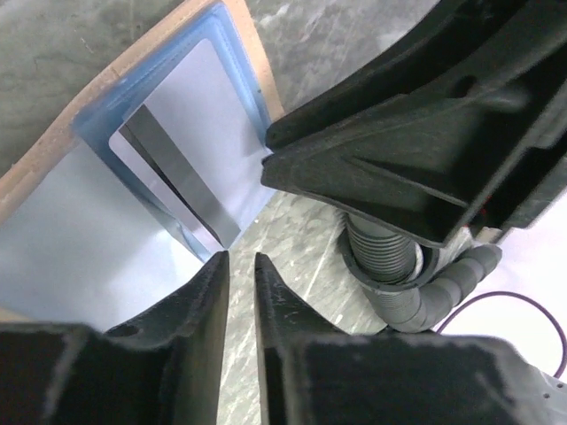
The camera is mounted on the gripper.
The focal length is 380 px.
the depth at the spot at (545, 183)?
5.3 inches

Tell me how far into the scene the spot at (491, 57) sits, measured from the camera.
4.6 inches

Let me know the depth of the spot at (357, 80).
6.3 inches

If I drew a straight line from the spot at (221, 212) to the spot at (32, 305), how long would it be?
3.3 inches

